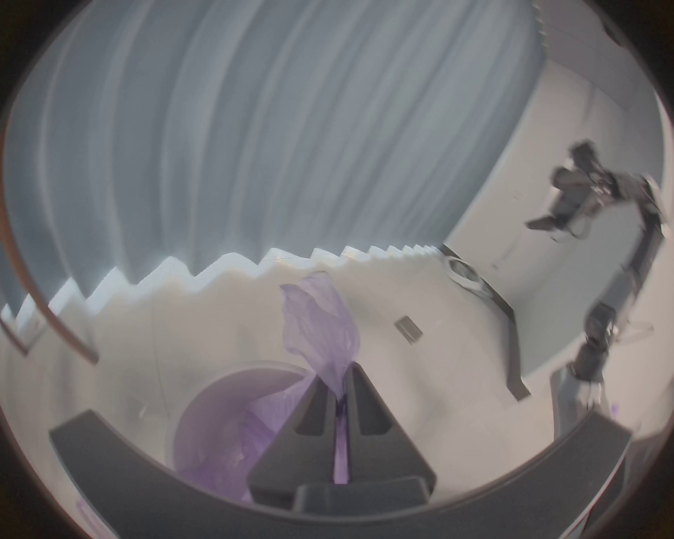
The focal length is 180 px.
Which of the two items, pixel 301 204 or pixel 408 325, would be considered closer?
pixel 301 204

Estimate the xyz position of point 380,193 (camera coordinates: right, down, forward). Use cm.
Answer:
(19.0, -34.0, 76.4)

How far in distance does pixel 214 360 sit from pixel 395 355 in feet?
1.838

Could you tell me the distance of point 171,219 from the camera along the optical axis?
0.348 m

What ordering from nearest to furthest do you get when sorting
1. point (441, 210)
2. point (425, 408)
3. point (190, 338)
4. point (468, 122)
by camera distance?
point (190, 338), point (425, 408), point (468, 122), point (441, 210)

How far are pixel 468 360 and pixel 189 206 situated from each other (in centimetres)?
117.5

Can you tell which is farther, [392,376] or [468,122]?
[468,122]

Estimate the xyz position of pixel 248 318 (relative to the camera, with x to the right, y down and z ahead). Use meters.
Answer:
(-0.260, 0.142, 0.494)

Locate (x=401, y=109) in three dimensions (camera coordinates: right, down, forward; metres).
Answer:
(0.222, -0.559, 0.483)

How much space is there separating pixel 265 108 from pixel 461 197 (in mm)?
1440

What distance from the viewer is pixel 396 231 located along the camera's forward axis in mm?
1024

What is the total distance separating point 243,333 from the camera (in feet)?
1.483

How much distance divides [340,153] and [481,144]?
3.586 feet

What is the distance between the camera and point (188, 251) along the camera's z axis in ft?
1.323

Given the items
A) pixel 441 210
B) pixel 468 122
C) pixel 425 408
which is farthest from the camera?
pixel 441 210

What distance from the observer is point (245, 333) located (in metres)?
0.454

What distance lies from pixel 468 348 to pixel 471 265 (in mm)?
1063

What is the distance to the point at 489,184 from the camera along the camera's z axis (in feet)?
4.177

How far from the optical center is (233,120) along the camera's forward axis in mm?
307

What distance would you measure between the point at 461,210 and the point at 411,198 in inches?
35.65

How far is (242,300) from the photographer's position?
0.528 m

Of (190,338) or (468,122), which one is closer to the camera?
(190,338)

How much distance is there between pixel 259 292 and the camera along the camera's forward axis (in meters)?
0.578
